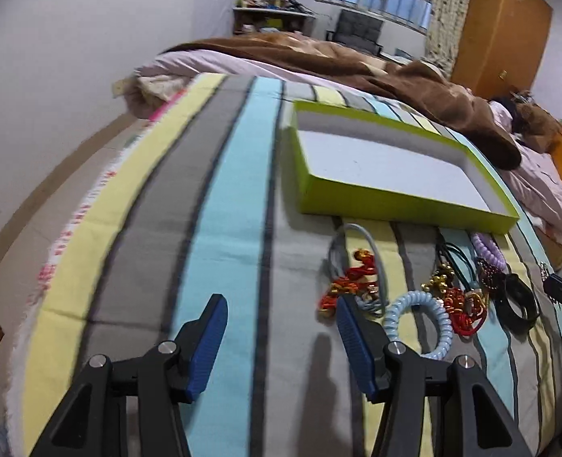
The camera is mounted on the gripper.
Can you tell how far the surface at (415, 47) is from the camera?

Approximately 69.9 in.

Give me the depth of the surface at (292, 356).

Approximately 4.6 in.

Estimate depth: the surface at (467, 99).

Approximately 21.3 in.

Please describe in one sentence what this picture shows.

The picture shows a two-fingered black gripper above a striped fabric surface, with a green and white open box and an assortment of hair ties and beaded bands on the right and a brown blanket in the background.

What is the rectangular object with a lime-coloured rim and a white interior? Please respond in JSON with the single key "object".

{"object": "open box"}

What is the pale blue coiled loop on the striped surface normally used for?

It is normally used for tying back hair.

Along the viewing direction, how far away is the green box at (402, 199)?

Approximately 6.8 in.

